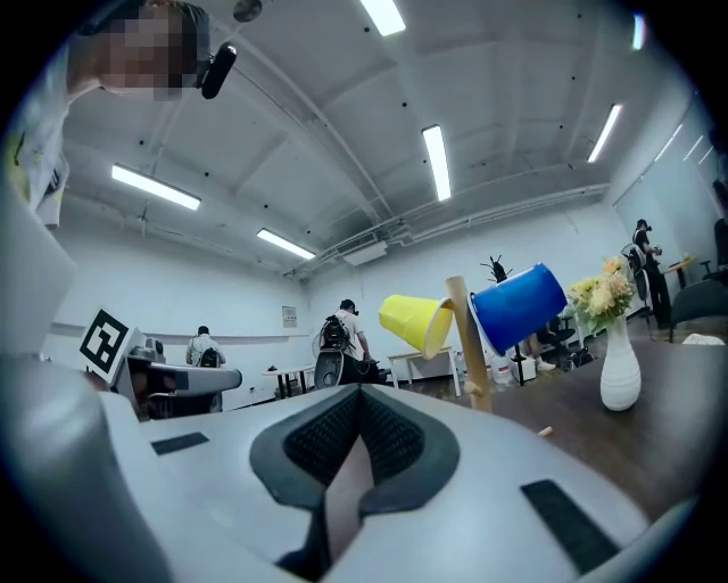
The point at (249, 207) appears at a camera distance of 7.5 ft.
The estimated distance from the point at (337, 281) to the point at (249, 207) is 8.5 ft.
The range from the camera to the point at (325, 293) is 14.7 ft.
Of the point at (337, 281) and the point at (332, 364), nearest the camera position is the point at (332, 364).
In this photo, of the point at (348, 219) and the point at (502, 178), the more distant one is the point at (348, 219).
